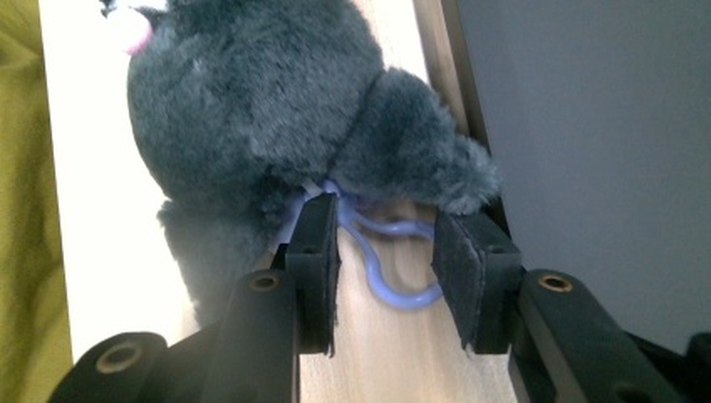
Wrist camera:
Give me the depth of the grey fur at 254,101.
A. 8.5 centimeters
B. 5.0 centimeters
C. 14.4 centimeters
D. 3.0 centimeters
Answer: A
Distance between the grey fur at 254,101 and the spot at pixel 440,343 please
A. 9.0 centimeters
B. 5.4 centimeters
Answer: A
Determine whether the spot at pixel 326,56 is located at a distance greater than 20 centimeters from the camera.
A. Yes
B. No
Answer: B
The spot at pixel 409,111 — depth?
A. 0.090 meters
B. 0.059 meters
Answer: A
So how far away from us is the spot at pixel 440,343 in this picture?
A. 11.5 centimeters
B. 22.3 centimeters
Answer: A
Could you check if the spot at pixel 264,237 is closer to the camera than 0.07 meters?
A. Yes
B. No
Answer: B
